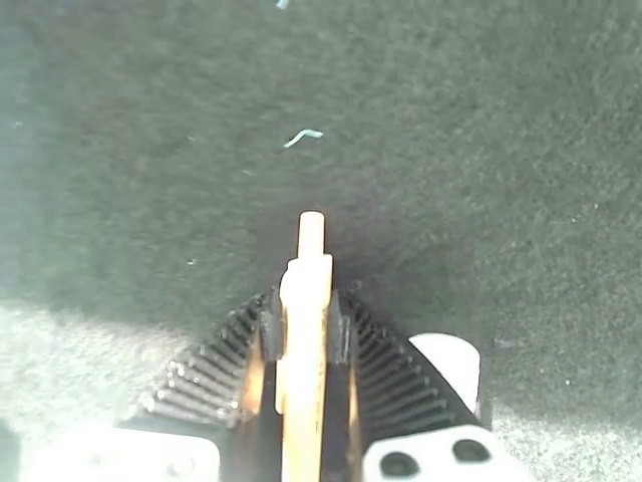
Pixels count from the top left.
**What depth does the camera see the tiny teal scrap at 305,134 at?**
0.120 m

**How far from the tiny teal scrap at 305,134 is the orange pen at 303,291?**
0.042 m

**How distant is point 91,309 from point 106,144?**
0.050 m

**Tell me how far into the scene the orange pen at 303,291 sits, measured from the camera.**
0.120 m

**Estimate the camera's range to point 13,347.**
0.140 m

